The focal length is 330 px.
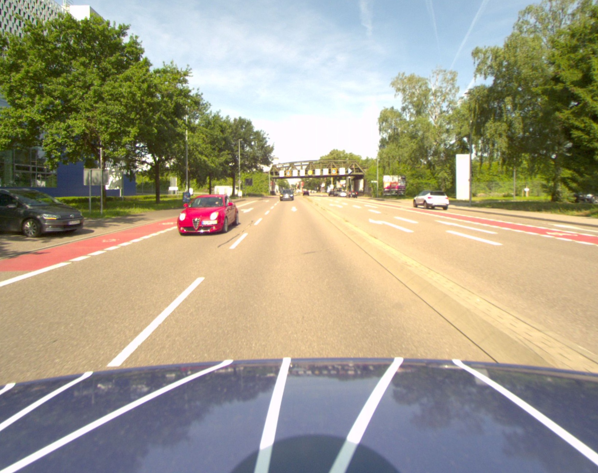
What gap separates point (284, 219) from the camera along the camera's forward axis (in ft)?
58.2

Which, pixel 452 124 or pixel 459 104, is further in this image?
pixel 459 104

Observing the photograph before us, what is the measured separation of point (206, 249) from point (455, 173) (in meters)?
42.0

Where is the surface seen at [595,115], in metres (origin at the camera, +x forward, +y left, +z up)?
(18.43, -16.55, 6.78)

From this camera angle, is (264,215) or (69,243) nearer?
(69,243)

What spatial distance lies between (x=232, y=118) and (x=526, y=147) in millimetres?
39771

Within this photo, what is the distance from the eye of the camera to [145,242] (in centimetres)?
1121

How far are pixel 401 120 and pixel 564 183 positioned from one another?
93.8 ft

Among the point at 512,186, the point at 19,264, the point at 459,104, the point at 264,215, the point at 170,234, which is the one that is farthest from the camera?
the point at 512,186

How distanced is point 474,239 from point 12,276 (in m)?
12.6

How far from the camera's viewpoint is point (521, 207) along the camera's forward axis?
2465 centimetres

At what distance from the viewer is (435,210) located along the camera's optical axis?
85.8ft

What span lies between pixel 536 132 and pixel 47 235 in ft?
89.2

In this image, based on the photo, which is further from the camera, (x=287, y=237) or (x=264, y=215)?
(x=264, y=215)

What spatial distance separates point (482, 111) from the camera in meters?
26.6

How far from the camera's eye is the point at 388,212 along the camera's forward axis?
884 inches

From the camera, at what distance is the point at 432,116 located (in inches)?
1863

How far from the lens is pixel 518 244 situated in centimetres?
1032

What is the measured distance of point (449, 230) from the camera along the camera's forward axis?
13487mm

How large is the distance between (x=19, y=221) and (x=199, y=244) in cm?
630

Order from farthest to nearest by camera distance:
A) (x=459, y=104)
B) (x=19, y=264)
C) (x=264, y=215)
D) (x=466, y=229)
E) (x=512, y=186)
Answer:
(x=512, y=186) → (x=459, y=104) → (x=264, y=215) → (x=466, y=229) → (x=19, y=264)

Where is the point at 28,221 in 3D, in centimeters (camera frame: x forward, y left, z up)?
(1073, 905, 53)

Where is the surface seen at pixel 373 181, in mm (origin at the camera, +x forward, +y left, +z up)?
(60958, -13678, 10228)
